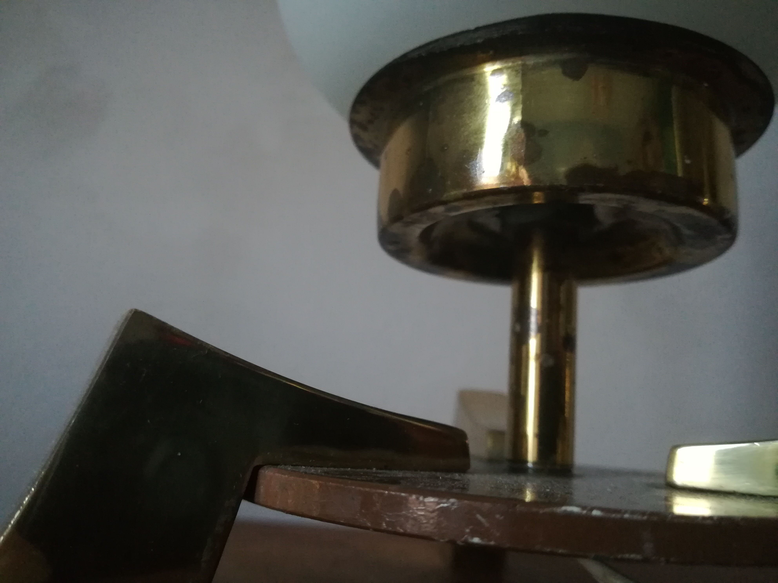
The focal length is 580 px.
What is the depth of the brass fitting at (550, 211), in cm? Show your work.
Opposite edges: (561, 14), (561, 470)
Physical span ≈ 10.1 cm
Span in pixels = 470 - 14 = 456 px
Depth = focal length · physical span / span in pixels = 580 · 10.1 / 456 = 12.8 cm
